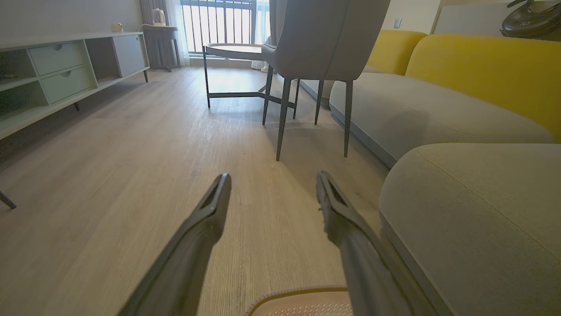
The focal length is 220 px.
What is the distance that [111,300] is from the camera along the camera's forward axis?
510 mm

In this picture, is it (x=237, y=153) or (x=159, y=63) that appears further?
(x=159, y=63)

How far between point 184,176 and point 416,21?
2496 mm

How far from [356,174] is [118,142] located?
1323mm

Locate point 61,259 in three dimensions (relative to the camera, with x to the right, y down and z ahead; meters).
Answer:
(-0.641, 0.322, 0.593)

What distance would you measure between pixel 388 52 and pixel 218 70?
2.330 metres

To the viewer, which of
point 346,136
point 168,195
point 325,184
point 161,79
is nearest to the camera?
point 325,184

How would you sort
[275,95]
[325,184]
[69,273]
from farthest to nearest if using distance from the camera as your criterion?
[275,95] → [69,273] → [325,184]

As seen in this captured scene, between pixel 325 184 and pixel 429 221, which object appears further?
pixel 429 221

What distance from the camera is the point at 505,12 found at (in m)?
1.369

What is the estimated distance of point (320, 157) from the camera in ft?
3.869

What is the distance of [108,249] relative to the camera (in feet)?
2.081

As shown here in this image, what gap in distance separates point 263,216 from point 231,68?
314.7 cm

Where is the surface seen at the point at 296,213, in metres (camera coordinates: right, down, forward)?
(0.063, 0.235, 0.807)

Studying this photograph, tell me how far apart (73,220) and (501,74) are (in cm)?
207.5

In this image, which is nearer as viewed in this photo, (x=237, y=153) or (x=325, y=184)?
(x=325, y=184)

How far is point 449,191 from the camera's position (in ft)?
1.511

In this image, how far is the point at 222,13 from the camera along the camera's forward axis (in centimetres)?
339.4

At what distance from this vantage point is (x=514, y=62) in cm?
104.5

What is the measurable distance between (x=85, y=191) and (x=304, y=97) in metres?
1.836

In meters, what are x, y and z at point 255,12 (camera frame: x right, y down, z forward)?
(-0.384, -2.225, 3.401)

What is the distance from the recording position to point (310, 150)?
123.6 cm

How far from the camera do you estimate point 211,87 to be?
7.632 ft
